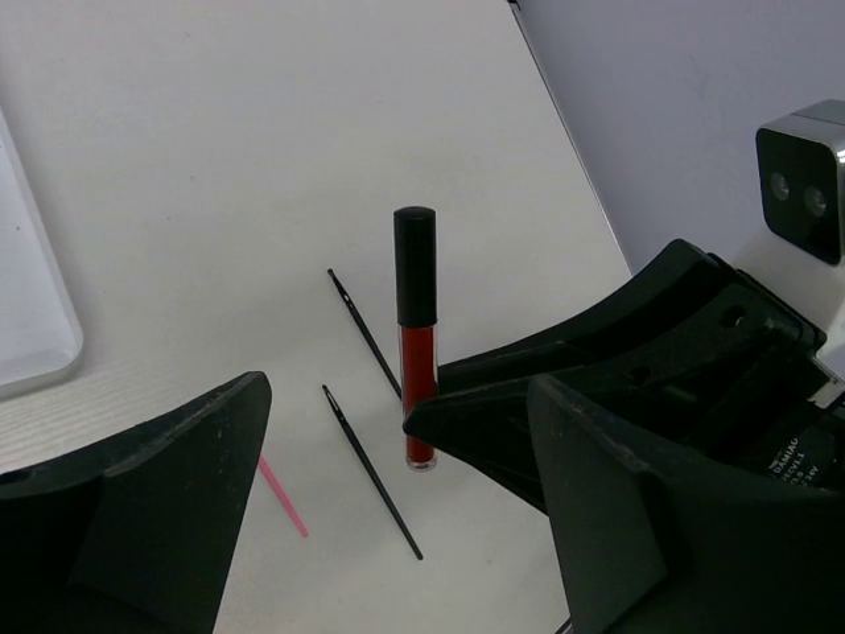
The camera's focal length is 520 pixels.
Which is the shorter reach from the fingertips, the white tray located at (40, 324) or the red black-capped tube located at (415, 241)? The nearer one: the red black-capped tube.
